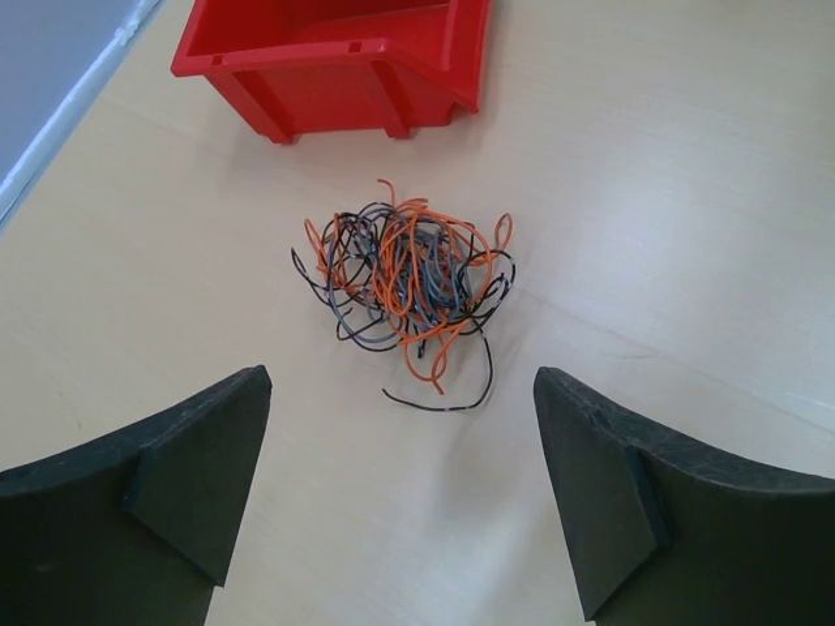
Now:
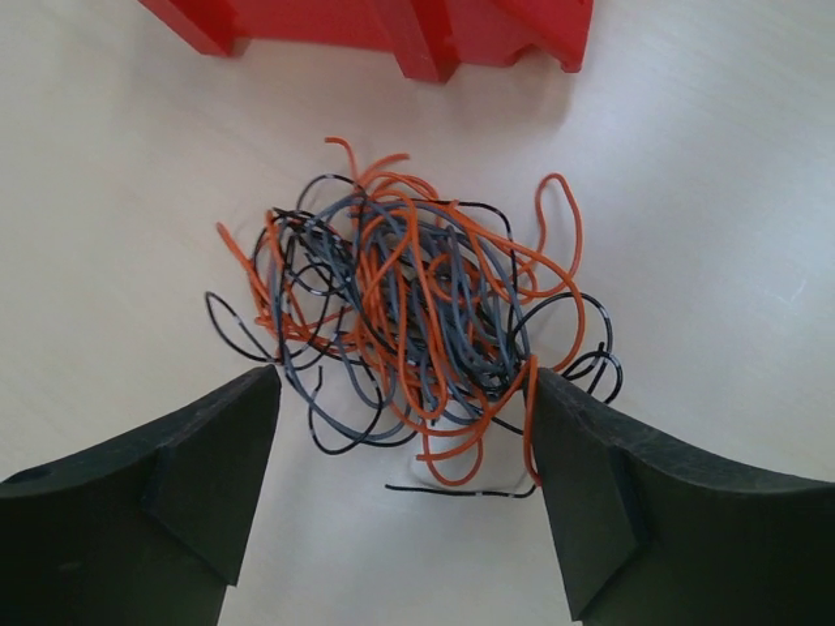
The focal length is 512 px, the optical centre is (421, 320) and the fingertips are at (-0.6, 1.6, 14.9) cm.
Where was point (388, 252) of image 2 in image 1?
[395, 232]
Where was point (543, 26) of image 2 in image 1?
[454, 91]
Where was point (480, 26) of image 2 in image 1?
[422, 97]
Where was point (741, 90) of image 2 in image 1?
[577, 117]
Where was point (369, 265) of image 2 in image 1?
[385, 239]
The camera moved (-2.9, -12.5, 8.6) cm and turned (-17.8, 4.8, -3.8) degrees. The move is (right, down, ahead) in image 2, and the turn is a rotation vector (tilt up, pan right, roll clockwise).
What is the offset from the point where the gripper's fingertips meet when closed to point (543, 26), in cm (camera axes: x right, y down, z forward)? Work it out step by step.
Match in image 1: (454, 91)
Lens distortion: small
With the camera's turn undone = (454, 91) rotated by (17.8, -4.8, 3.8) degrees = (438, -136)
Parallax in y = -136 − 26 = -162 px
Pixels from centre = -136 − 320 = -456 px
Depth = (focal length × move down − pixels from centre × move ahead) ÷ parallax = (512 × (-12.5) − (-456) × 8.6) ÷ (-162) = (-6400 − (-3921.6)) ÷ (-162) = -2478.4 ÷ (-162) = 15.3 cm
Right of the camera = (x − centre x) × depth ÷ focal length = (543 − 421) × 15.3 ÷ 512 = 3.6 cm
Down from the camera = (y − centre y) × depth ÷ focal length = (26 − 320) × 15.3 ÷ 512 = -8.8 cm
From the fingertips = (right, down, depth) − fingertips = (3.6, -8.8, 15.3) − (-0.6, 1.6, 14.9) = (4.2, -10.4, 0.4) cm
Is that point where the fingertips would close? no
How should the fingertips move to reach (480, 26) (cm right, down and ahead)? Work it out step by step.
Match in image 1: (422, 97)
Lens distortion: small
With the camera's turn undone = (422, 97) rotated by (17.8, -4.8, 3.8) degrees = (398, -132)
Parallax in y = -132 − 26 = -158 px
Pixels from centre = -132 − 320 = -452 px
Depth = (focal length × move down − pixels from centre × move ahead) ÷ parallax = (512 × (-12.5) − (-452) × 8.6) ÷ (-158) = (-6400 − (-3887.2)) ÷ (-158) = -2512.8 ÷ (-158) = 15.9 cm
Right of the camera = (x − centre x) × depth ÷ focal length = (480 − 421) × 15.9 ÷ 512 = 1.8 cm
Down from the camera = (y − centre y) × depth ÷ focal length = (26 − 320) × 15.9 ÷ 512 = -9.1 cm
From the fingertips = (right, down, depth) − fingertips = (1.8, -9.1, 15.9) − (-0.6, 1.6, 14.9) = (2.4, -10.7, 1.0) cm
Is that point where the fingertips would close? no
